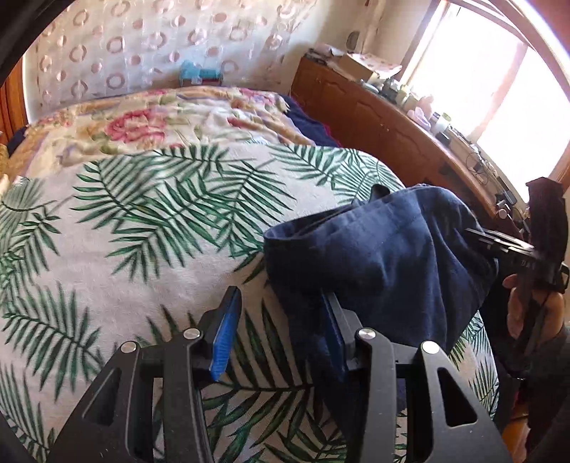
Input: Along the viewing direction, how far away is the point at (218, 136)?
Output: About 70.8 centimeters
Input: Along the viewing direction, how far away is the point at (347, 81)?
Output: About 121.1 centimeters
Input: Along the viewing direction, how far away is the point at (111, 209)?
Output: About 13.4 centimeters
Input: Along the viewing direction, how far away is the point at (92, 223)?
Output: About 12.2 centimeters
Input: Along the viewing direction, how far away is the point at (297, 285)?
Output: About 12.6 centimeters
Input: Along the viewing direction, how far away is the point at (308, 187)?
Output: About 21.1 centimeters
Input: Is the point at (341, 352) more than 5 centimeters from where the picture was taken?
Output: Yes
